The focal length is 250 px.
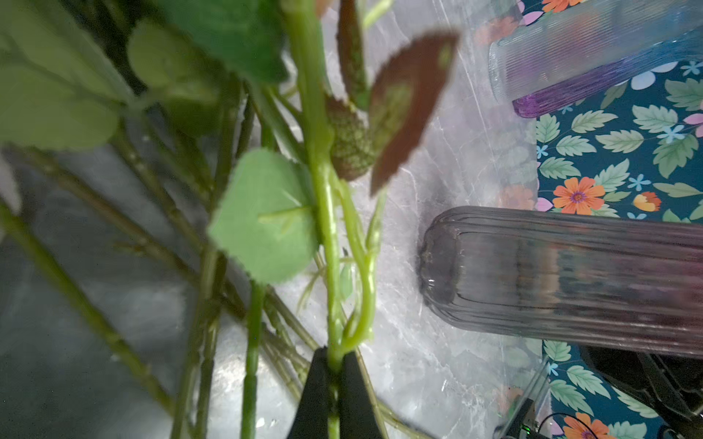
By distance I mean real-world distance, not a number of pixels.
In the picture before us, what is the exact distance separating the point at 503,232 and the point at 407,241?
0.074 m

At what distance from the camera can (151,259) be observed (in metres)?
0.092

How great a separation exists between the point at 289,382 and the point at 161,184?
10.5cm

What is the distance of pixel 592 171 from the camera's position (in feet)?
1.838

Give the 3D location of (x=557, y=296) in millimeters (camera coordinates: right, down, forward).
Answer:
(155, 49, 172)

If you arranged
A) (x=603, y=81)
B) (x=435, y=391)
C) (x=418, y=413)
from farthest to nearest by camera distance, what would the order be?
(x=603, y=81) → (x=435, y=391) → (x=418, y=413)

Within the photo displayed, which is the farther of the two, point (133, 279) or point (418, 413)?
point (418, 413)

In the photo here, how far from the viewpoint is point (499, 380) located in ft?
1.184

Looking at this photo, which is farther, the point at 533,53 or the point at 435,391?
the point at 533,53

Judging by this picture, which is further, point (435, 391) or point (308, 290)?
point (435, 391)

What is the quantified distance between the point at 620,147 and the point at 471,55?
1.602ft

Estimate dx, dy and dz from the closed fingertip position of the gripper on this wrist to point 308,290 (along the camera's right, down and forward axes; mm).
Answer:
(-16, -15, 46)

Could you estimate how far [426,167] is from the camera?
0.759 ft

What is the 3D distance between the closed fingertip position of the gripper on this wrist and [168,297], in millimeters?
69

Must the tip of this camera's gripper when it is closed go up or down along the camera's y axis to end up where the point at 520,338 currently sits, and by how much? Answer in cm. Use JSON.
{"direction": "down", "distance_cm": 14.7}

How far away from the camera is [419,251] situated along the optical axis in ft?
0.725

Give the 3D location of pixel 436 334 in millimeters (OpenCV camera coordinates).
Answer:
(96, 102, 238)

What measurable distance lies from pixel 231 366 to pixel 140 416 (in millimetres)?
33

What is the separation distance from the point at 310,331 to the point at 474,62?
37.3 centimetres

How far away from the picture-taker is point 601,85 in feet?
1.256

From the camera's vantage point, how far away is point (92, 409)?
8.1 cm

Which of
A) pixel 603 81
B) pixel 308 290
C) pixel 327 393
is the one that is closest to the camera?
pixel 327 393

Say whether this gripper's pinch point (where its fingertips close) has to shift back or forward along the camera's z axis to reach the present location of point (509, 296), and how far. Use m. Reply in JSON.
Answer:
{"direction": "forward", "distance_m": 0.093}

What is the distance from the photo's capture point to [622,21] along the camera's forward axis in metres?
0.281

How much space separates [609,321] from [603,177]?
591mm

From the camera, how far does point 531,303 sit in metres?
0.180

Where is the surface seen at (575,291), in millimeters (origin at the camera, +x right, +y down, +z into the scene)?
(163, 44, 167)
